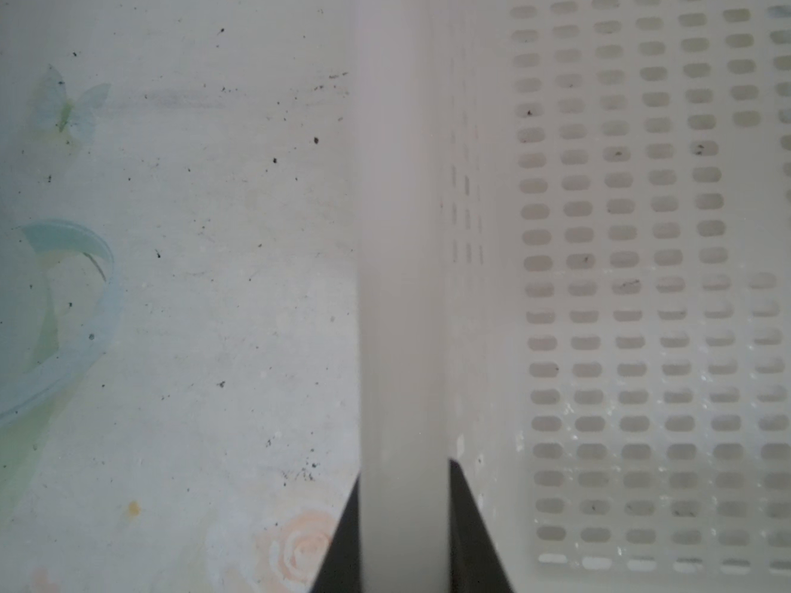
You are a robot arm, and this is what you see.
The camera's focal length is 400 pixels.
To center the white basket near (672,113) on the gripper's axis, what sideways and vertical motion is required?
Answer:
Aligning the claw with the white basket near (672,113) in gripper coordinates takes 108 millimeters right and 63 millimeters up.
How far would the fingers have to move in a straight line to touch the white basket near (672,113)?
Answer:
The gap from the gripper tips to the white basket near (672,113) is around 163 millimeters.
